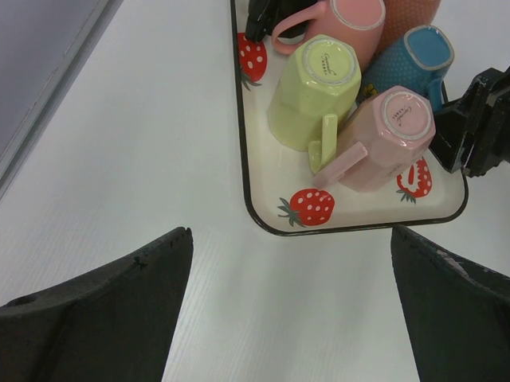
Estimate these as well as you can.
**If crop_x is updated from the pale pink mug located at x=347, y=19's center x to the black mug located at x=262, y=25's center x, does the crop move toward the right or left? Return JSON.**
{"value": "left"}

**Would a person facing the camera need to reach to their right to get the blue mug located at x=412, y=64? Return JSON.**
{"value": "no"}

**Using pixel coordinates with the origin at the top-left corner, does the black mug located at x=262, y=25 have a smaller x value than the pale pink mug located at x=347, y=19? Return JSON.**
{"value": "yes"}

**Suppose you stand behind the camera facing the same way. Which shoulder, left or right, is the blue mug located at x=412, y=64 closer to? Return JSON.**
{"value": "right"}

